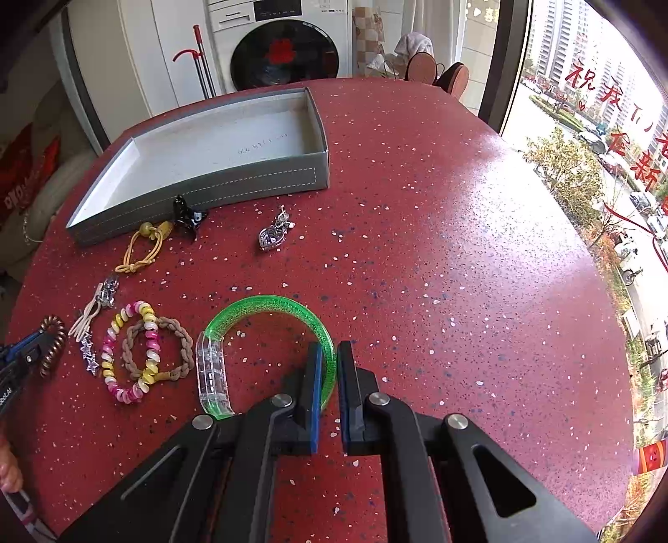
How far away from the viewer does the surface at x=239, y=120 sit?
29 cm

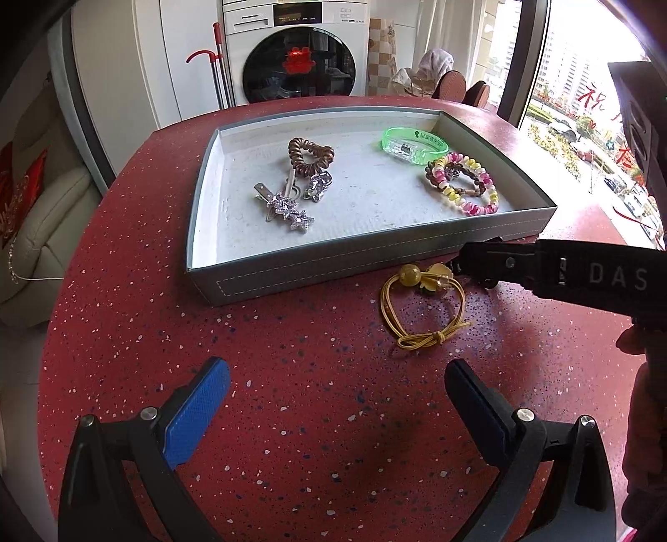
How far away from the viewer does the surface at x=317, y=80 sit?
86 cm

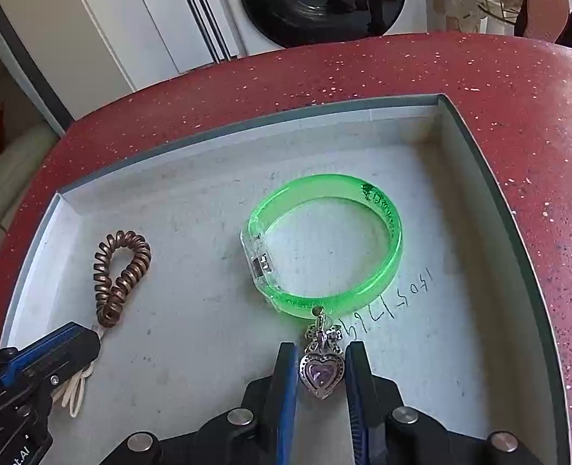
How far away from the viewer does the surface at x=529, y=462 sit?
4 cm

